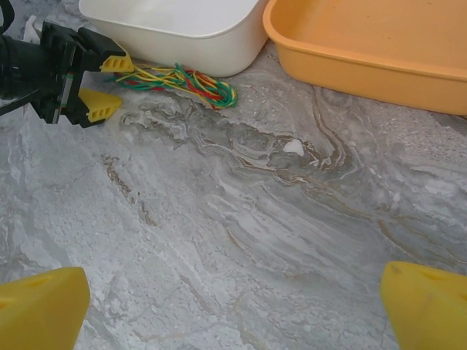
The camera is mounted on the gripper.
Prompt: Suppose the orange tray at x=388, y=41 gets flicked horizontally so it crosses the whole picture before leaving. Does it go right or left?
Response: Left.

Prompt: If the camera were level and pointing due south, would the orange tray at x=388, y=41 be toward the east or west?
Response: West.

